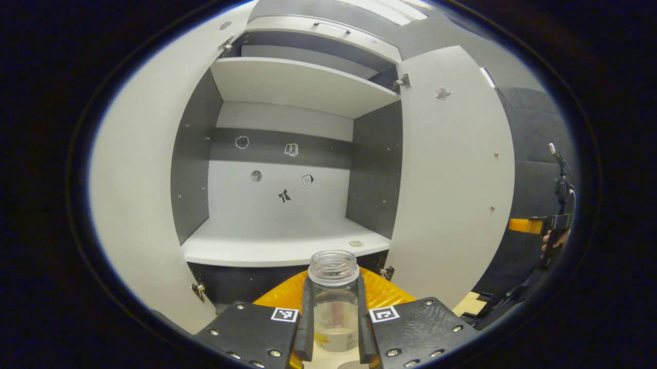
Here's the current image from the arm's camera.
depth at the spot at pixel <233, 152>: 45.0 cm
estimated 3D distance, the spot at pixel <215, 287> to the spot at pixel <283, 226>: 32.4 cm
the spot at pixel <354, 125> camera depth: 61.1 cm
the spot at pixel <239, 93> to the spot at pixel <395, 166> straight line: 53.9 cm
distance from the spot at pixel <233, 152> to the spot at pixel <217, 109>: 18.1 cm
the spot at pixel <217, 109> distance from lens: 38.1 cm
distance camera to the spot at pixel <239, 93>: 38.4 cm
